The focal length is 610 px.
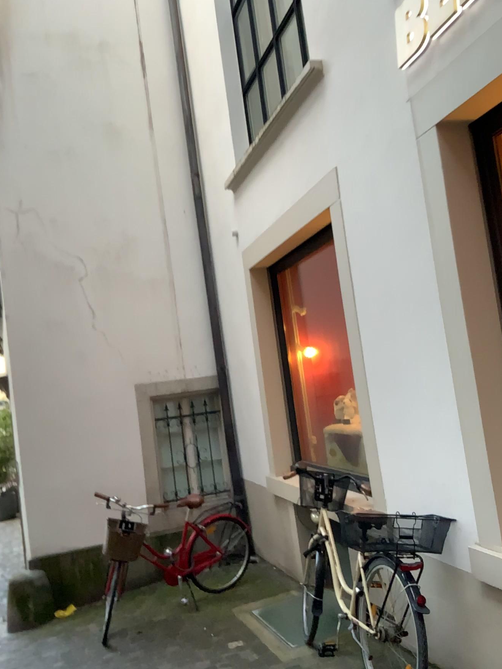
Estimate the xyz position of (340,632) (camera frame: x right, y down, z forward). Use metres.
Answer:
(0.56, 1.85, 3.82)

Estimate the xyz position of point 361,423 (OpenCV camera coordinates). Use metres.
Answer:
(0.67, 0.55, 3.76)

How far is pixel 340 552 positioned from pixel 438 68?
8.44 ft

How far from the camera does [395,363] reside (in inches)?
132

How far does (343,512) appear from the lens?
340cm

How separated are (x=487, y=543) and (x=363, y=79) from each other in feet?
8.06

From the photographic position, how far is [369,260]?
139 inches

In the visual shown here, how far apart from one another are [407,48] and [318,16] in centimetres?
106

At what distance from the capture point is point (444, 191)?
2.81 meters

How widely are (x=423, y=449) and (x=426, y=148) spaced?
1490 mm

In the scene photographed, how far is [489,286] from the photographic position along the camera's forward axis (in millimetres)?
2798

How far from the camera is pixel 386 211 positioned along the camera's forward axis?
130 inches

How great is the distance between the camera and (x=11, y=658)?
15.1 ft

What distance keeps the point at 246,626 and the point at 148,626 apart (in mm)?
892

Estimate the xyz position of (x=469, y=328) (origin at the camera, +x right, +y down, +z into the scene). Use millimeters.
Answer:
(988, -25, 2779)

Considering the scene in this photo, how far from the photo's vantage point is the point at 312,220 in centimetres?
421

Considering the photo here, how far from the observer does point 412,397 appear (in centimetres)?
322

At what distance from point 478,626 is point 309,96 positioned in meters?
3.27
